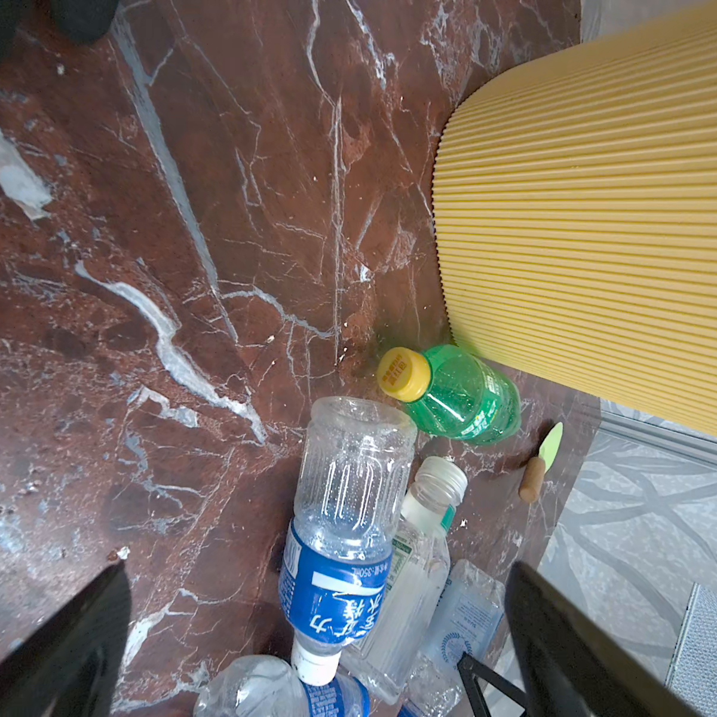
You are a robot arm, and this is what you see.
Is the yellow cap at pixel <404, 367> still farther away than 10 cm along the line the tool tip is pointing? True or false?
true
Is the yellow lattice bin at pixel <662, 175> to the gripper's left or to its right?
right
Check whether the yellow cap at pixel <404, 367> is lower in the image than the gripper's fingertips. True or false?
false
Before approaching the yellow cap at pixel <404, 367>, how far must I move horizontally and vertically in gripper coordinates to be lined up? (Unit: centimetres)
5.6 cm to the right; 2.8 cm down
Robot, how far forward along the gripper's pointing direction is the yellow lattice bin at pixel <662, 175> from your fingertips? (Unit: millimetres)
142 mm
